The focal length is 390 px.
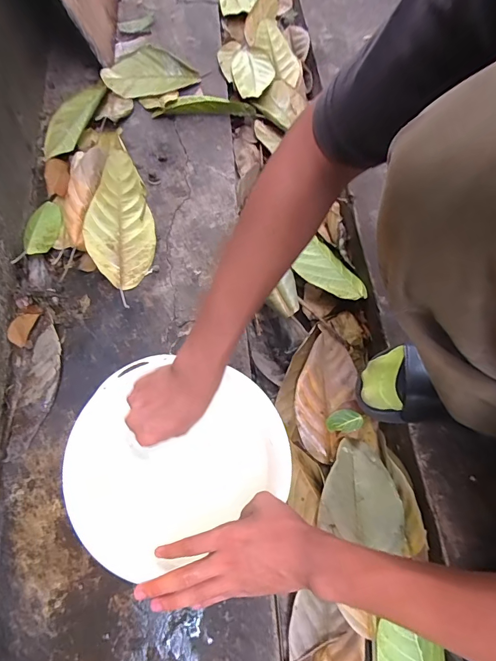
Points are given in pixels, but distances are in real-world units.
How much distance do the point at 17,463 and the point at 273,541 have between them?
1.194 ft

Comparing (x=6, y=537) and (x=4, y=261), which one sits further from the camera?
(x=4, y=261)

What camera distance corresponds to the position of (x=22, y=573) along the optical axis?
0.422m

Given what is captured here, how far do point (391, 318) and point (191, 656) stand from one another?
1.718 ft

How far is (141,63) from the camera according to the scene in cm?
81.7

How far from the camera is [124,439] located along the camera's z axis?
17.41 inches

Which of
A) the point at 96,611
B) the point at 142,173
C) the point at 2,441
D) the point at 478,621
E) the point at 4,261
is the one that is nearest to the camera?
the point at 478,621

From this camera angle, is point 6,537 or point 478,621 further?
point 6,537

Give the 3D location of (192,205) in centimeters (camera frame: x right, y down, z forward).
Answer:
(-10.2, -21.1, 71.2)

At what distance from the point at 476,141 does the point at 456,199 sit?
2.4 cm

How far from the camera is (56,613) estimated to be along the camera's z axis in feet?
1.328

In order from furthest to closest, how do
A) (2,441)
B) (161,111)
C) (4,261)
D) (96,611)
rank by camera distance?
(161,111)
(4,261)
(2,441)
(96,611)

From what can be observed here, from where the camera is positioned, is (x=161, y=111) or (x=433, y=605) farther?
(x=161, y=111)

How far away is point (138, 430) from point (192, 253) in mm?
355

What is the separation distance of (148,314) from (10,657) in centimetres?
46.3

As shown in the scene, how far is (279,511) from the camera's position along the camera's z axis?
0.362m

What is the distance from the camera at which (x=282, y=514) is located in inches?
14.11

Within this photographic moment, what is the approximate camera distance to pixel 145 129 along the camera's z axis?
2.564ft

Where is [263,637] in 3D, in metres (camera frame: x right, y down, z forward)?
(0.017, 0.359, 0.409)

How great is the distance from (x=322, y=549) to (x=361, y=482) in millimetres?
242

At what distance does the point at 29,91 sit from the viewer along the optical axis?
0.785m

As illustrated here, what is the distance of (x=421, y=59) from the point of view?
256 mm

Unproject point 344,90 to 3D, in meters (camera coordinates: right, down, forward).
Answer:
(0.068, -0.170, 0.310)
